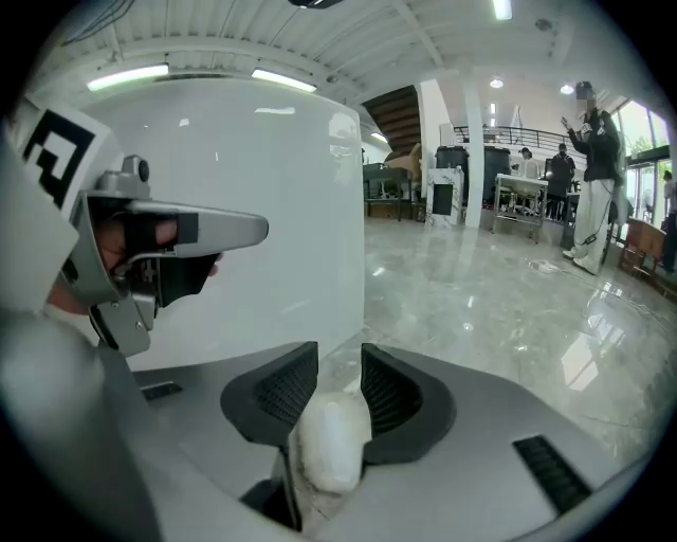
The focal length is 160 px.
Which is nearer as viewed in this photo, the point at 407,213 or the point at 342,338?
the point at 342,338

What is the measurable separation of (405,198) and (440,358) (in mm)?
3011

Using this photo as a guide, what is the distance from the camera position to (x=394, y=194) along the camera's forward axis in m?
2.923

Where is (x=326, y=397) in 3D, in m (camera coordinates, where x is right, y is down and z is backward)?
(-0.030, 0.277, -0.279)

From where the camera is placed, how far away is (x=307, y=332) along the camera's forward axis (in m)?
0.326

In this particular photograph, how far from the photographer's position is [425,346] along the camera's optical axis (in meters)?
0.382

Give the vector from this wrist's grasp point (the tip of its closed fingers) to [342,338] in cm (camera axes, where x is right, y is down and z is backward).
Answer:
(1.2, 14.4, -30.3)

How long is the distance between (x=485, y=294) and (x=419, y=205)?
2.369m

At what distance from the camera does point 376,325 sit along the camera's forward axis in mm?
478

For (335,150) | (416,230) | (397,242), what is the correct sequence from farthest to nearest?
(416,230)
(397,242)
(335,150)

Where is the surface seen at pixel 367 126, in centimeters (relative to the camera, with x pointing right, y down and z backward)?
(80.7, -414.5, -384.6)

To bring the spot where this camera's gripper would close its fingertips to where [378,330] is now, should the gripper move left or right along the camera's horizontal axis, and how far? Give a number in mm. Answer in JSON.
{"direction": "right", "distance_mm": 121}

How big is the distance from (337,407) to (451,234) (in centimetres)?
193.9

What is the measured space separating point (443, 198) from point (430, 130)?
5.506 ft

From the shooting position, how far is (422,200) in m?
2.682

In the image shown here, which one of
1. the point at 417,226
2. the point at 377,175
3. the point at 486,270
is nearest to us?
the point at 486,270

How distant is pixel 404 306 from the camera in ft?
1.818

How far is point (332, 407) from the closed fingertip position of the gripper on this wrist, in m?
0.278

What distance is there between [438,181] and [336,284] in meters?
2.329

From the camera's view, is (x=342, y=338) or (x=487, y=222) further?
(x=487, y=222)

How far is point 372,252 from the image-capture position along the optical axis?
113.1cm

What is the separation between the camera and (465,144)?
4.925m

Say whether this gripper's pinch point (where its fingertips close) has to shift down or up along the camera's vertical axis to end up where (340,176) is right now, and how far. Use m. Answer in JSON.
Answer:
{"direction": "up", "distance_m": 0.228}

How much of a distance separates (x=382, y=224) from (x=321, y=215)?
2.077m

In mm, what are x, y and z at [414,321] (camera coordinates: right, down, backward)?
(240, 182, -478)

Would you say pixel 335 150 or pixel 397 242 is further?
pixel 397 242

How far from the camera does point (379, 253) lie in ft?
3.596
